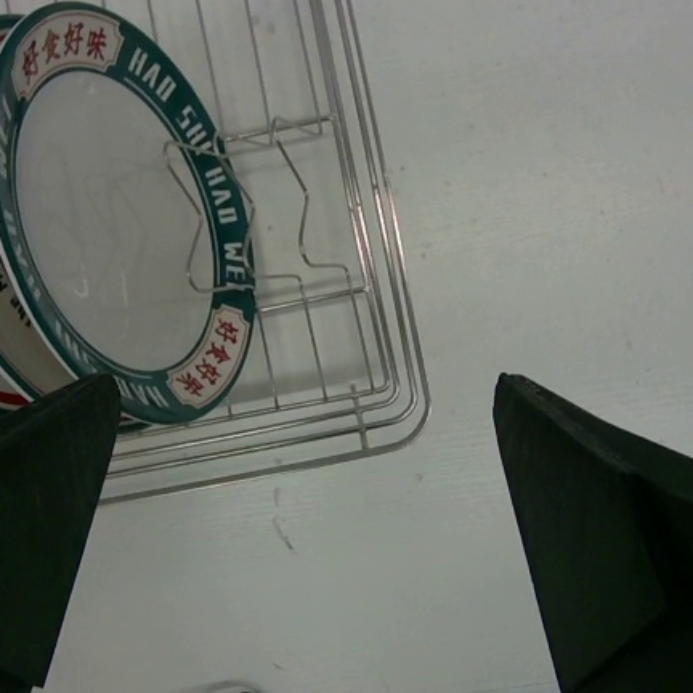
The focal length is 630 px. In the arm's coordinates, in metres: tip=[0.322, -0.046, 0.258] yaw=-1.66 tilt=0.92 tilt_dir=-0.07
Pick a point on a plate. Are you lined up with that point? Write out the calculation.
Plate: pixel (101, 235)
Where the gripper would land if lowered straight down: (334, 356)
Gap right in the picture ~ -0.104 m
Gap up in the picture ~ 0.061 m
Picture right, in the arm's axes = (cos(yaw), sin(yaw)) = (cos(-1.66), sin(-1.66)) = (-0.089, -0.996)
Picture up, in the arm's axes = (-sin(yaw), cos(yaw)) = (0.996, -0.089)
Move = gap right * picture right + gap up * picture up = -0.104 * (-0.089, -0.996) + 0.061 * (0.996, -0.089) = (0.070, 0.098) m
Target = tip + move = (0.322, -0.046) + (0.070, 0.098) = (0.392, 0.052) m
Distance to move = sqrt(0.070**2 + 0.098**2) = 0.120 m
Lined up (within 0.02 m)? 0.120 >= 0.02, so no
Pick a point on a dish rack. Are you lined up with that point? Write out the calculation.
Dish rack: pixel (244, 2)
Where the gripper would land if lowered straight down: (334, 356)
Gap right in the picture ~ -0.057 m
Gap up in the picture ~ 0.232 m
Picture right, in the arm's axes = (cos(yaw), sin(yaw)) = (cos(-1.66), sin(-1.66)) = (-0.089, -0.996)
Picture up, in the arm's axes = (-sin(yaw), cos(yaw)) = (0.996, -0.089)
Move = gap right * picture right + gap up * picture up = -0.057 * (-0.089, -0.996) + 0.232 * (0.996, -0.089) = (0.236, 0.036) m
Target = tip + move = (0.322, -0.046) + (0.236, 0.036) = (0.558, -0.010) m
Distance to move = sqrt(0.236**2 + 0.036**2) = 0.239 m
Lined up (within 0.02 m)? 0.239 >= 0.02, so no
